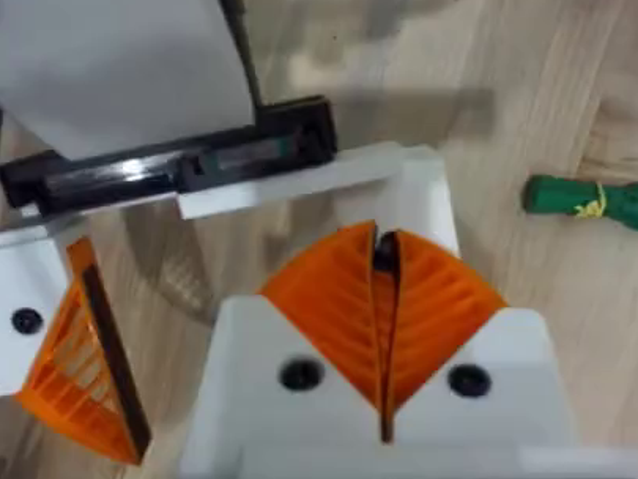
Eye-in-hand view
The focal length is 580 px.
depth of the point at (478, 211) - 0.38m
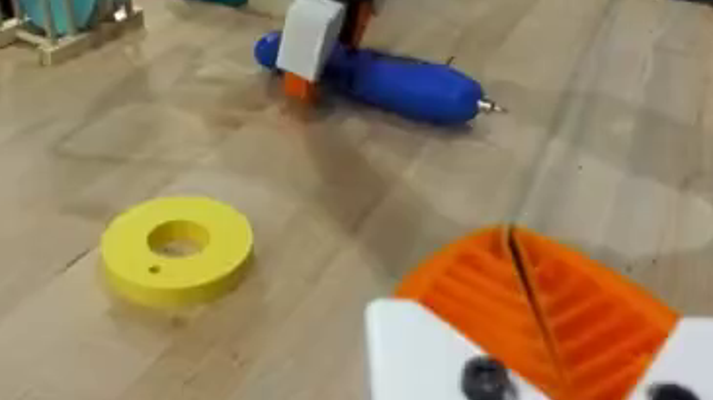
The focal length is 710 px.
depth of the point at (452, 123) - 0.58m
